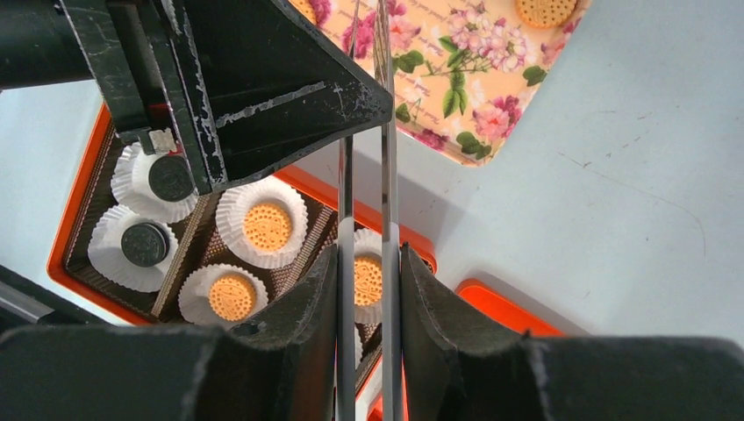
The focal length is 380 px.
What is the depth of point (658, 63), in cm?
31.9
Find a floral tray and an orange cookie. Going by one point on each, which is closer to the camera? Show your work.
Floral tray: pixel (474, 60), depth ≈ 33.2 cm
Orange cookie: pixel (267, 223), depth ≈ 37.0 cm
Comparison: 33.2 < 37.0
Closer: floral tray
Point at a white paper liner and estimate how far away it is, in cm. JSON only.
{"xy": [267, 190], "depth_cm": 37.1}
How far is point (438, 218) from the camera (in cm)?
36.7
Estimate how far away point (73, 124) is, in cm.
38.9
